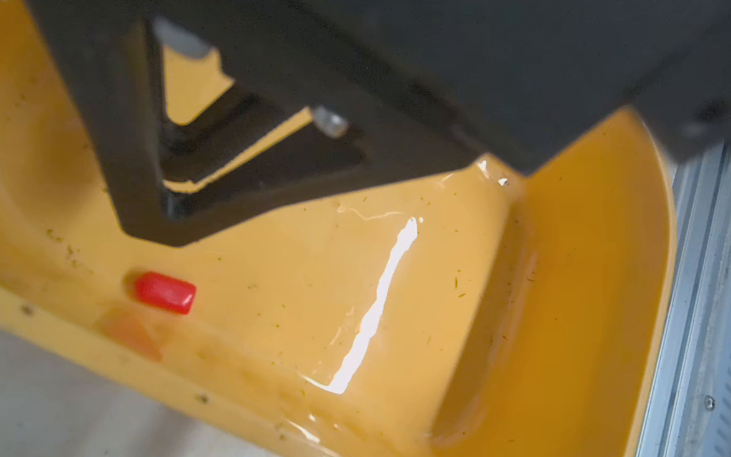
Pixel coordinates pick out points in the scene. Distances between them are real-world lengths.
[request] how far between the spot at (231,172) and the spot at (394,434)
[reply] Roughly 0.127 meters.
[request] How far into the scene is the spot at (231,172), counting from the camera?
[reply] Roughly 0.087 meters.
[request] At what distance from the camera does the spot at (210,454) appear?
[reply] Roughly 0.134 meters.
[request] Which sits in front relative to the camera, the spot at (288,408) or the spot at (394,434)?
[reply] The spot at (288,408).
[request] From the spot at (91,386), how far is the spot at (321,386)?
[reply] Roughly 0.077 meters.
